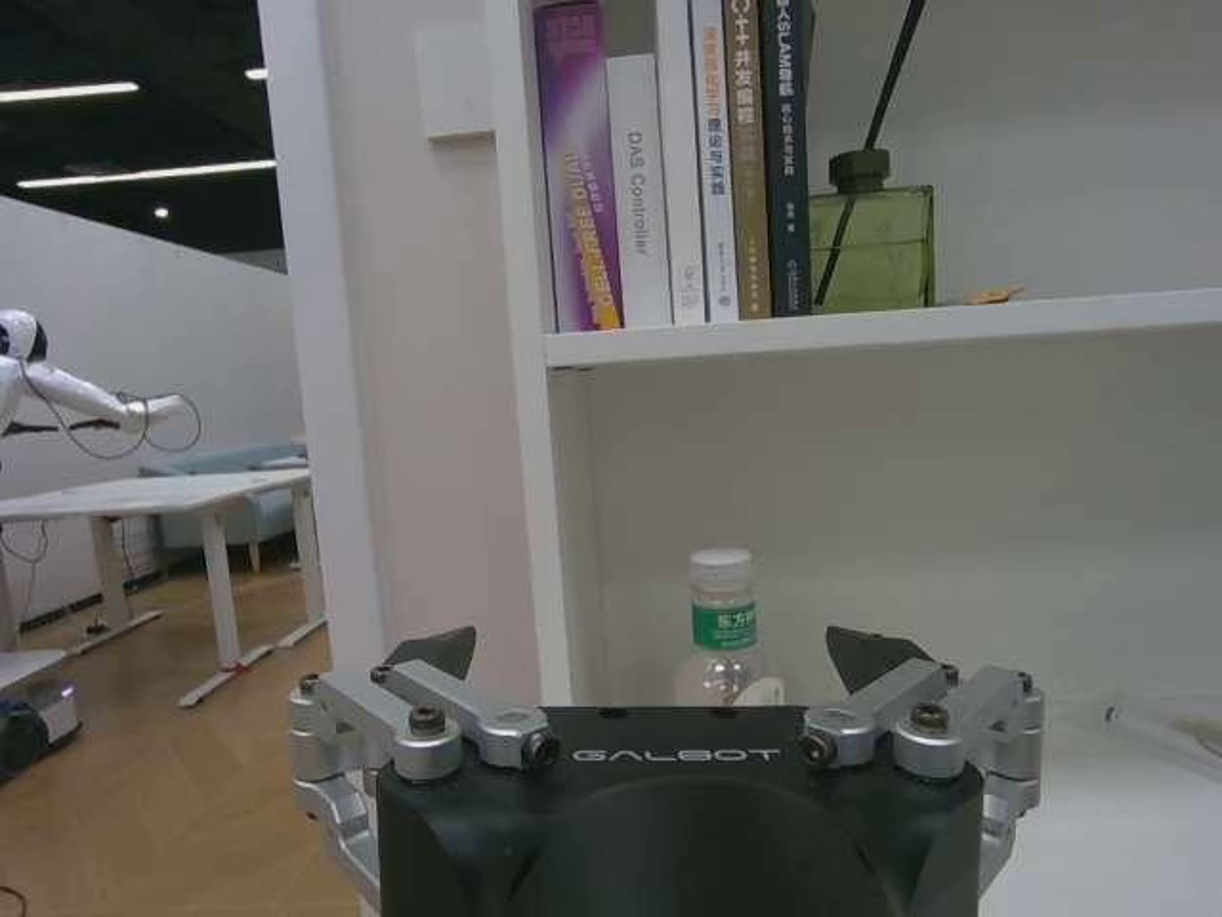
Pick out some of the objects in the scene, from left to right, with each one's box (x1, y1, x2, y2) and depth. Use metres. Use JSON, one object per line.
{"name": "white table", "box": [0, 470, 325, 707], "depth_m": 2.894}
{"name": "white table", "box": [0, 650, 67, 692], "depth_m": 2.390}
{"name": "blue sofa", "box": [139, 443, 306, 573], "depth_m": 4.578}
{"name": "purple book", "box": [535, 2, 622, 332], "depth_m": 0.459}
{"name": "white book", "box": [607, 53, 672, 329], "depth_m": 0.460}
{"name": "white book", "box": [655, 0, 706, 325], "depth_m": 0.451}
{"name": "clear plastic bottle", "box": [676, 548, 783, 707], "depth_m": 0.466}
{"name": "white book", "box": [691, 0, 739, 323], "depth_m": 0.459}
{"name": "brown book", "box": [724, 0, 771, 319], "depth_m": 0.456}
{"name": "black book", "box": [760, 0, 813, 317], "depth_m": 0.457}
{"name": "green glass bottle", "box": [810, 149, 936, 313], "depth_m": 0.518}
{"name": "white table", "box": [980, 714, 1222, 917], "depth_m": 0.501}

